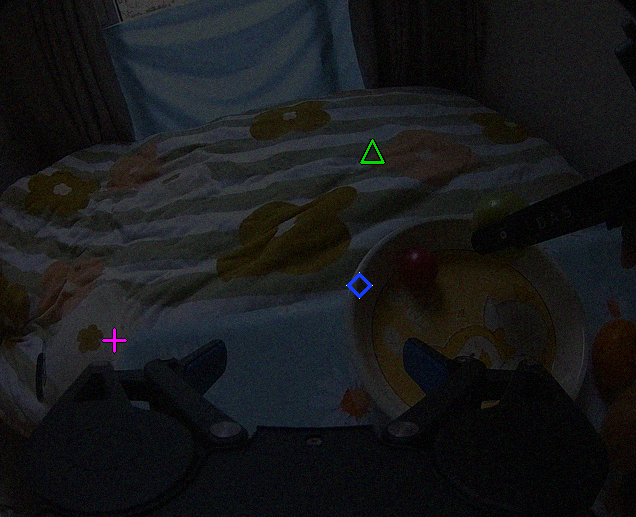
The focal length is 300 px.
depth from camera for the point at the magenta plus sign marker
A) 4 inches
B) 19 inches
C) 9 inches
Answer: B)
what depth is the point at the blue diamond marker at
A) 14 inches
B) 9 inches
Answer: B)
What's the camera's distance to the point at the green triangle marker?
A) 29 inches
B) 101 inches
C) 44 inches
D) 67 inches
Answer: A)
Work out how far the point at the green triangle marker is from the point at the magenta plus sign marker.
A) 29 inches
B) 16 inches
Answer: A)
